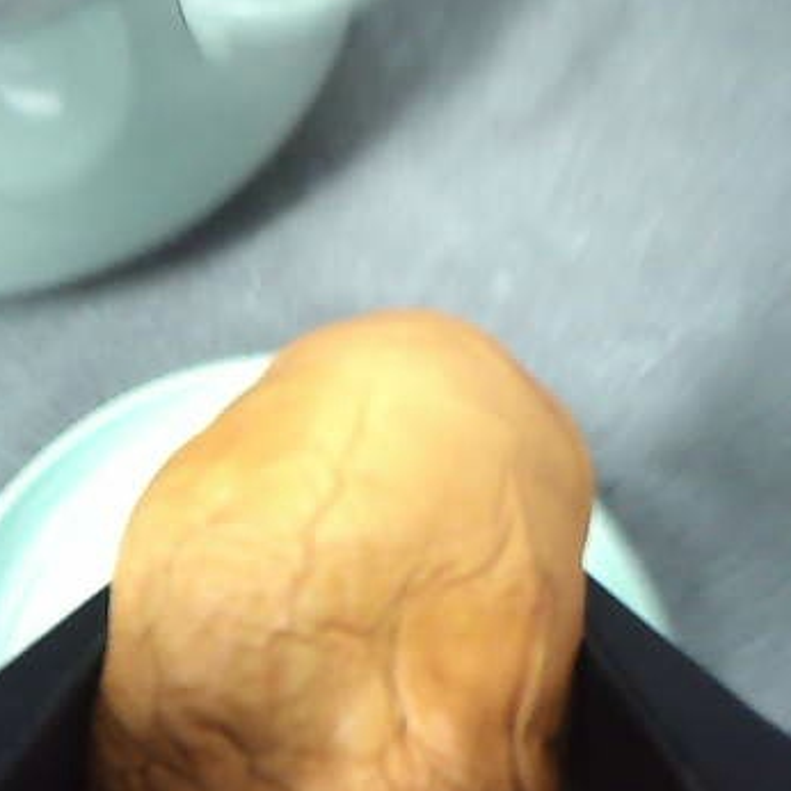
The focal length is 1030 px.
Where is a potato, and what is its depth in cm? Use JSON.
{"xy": [344, 634], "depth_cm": 8.5}
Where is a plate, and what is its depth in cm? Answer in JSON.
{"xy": [37, 554], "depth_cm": 29.5}
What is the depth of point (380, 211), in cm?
33.4
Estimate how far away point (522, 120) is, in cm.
34.0
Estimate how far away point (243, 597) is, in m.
0.085
